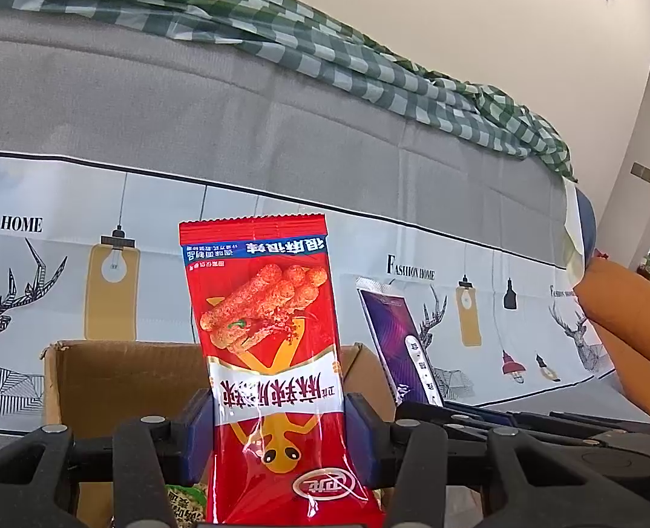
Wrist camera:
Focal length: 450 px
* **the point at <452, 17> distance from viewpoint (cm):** 88.0
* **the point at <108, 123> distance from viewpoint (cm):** 44.8
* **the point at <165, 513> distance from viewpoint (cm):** 6.0
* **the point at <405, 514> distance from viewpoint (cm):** 6.4
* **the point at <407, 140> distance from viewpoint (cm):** 73.1
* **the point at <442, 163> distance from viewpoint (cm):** 79.3
